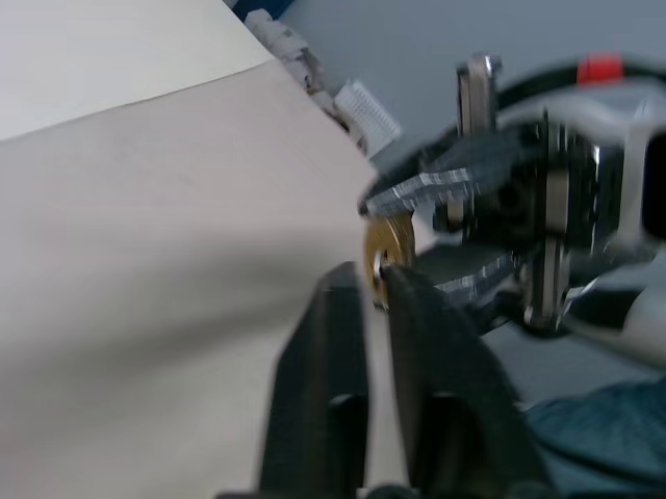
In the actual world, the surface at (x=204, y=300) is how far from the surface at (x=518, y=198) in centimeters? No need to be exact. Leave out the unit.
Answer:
19
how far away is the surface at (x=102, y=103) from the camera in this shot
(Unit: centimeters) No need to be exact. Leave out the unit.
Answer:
29
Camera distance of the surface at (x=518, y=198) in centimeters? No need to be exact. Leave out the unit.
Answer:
16
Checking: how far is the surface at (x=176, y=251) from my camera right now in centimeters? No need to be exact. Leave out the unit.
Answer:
27
